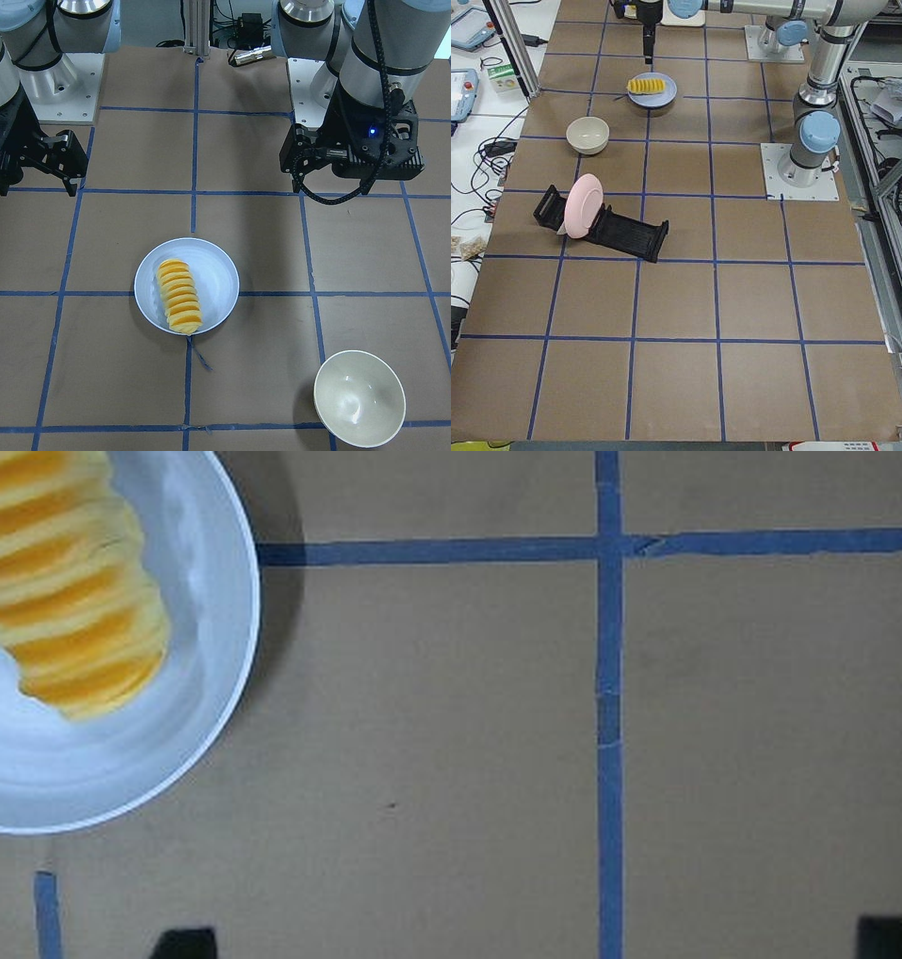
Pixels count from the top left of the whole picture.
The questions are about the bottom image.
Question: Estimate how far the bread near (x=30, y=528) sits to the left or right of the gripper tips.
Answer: Left by 6.6 inches

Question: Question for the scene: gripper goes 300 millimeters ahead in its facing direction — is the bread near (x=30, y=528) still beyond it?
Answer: No

